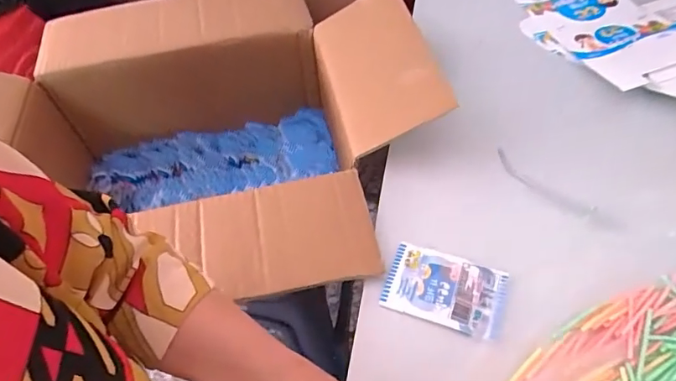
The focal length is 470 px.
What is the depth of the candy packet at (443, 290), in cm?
42.6
